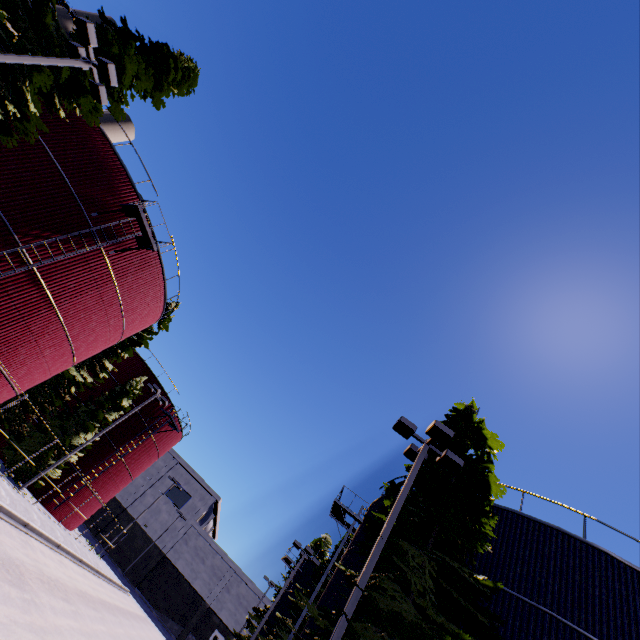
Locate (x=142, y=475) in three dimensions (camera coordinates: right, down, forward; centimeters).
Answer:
(-3155, 2764, 5688)

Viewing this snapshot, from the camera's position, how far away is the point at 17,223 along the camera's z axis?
14484 millimetres

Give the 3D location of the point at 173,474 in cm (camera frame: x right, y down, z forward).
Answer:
(-2662, 2808, 5816)

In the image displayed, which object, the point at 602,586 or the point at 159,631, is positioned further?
the point at 159,631

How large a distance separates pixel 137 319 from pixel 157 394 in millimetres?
8224

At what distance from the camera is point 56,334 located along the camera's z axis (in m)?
17.4

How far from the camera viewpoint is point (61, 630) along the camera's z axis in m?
10.3

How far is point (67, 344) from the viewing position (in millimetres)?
18438

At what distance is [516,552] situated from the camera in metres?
12.1

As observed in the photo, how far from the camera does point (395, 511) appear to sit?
9.23 m

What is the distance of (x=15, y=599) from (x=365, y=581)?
9786 mm

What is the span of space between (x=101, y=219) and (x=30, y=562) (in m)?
15.6

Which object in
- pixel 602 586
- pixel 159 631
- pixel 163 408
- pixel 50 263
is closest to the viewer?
pixel 602 586

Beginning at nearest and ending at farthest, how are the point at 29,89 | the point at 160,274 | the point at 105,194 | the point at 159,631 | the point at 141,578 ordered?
1. the point at 29,89
2. the point at 105,194
3. the point at 160,274
4. the point at 159,631
5. the point at 141,578

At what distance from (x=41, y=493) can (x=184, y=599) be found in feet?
126

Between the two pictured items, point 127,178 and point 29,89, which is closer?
point 29,89

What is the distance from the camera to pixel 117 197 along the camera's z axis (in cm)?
1753

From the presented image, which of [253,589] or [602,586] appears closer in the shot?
[602,586]

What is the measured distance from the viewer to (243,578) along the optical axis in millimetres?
49719

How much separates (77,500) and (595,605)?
3598cm

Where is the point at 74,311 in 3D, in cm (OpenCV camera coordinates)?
(-1343, -46, 1750)

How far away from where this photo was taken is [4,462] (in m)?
24.5

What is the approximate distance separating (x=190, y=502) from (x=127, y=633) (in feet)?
131
